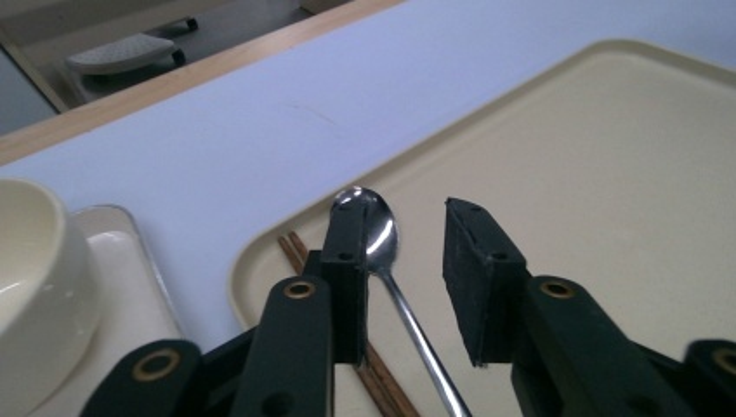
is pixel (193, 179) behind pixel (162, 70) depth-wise no
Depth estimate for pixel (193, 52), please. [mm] That's 1685 millimetres.
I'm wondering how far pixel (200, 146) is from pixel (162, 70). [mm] Roughly 1628 millimetres.
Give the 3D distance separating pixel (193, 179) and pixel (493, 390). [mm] My estimate is 230 millimetres.
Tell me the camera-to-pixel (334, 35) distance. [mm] 396 millimetres or so.
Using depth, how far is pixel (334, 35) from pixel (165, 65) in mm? Somewhere around 1577 millimetres.
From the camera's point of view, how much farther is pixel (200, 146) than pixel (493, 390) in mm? About 130 millimetres further away.
